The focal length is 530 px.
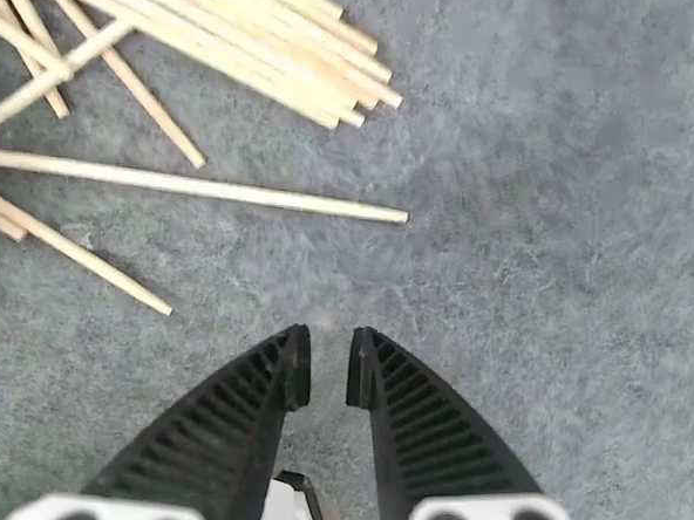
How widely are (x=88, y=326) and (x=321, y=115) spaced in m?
0.134

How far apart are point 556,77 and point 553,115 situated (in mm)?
16

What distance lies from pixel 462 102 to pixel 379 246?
0.072 metres

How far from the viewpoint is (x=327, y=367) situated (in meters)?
0.239

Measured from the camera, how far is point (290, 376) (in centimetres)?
11.8

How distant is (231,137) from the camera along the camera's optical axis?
0.724 ft

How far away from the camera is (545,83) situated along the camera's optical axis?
0.229m

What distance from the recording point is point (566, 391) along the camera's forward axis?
25.3cm

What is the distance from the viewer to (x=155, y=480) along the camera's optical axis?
82 millimetres

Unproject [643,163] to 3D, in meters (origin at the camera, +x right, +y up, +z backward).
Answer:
(0.134, 0.044, -0.238)

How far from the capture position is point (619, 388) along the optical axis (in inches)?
10.04

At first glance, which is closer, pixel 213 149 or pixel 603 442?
pixel 213 149

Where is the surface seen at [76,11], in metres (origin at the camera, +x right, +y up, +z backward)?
(-0.105, 0.097, -0.206)

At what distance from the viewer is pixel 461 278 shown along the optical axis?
239 millimetres

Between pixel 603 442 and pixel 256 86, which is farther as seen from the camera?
pixel 603 442

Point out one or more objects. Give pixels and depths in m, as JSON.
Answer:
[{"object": "chopsticks", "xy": [201, 29], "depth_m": 0.211}]

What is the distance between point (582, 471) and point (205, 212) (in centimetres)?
21.8

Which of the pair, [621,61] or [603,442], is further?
[603,442]
